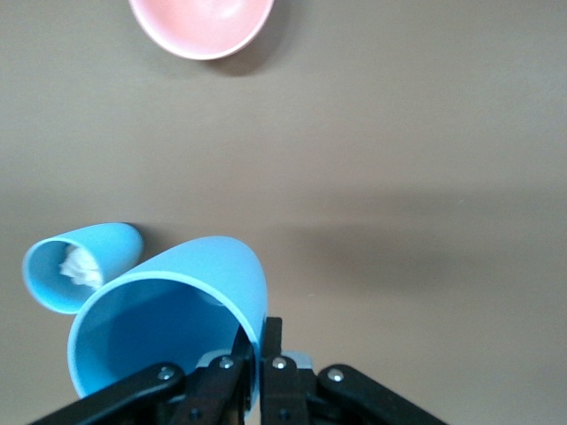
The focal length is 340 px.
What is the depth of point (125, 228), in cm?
40.1
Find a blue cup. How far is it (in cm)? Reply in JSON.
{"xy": [112, 245], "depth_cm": 35.6}
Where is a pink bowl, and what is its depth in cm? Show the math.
Pixel: (201, 30)
Edges: (144, 30), (259, 30)
Span in pixels = 259 - 144 = 115 px
True span: about 10.6 cm
Distance from the camera = focal length * true span / span in pixels = 340 * 10.6 / 115 = 31.3 cm
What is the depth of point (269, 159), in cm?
38.7
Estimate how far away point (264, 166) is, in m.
0.39
